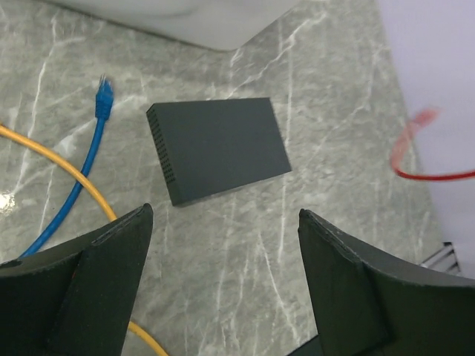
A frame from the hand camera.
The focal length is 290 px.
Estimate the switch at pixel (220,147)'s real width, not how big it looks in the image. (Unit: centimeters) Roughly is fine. 10 centimeters
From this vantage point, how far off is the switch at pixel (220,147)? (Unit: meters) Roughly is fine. 0.31 meters
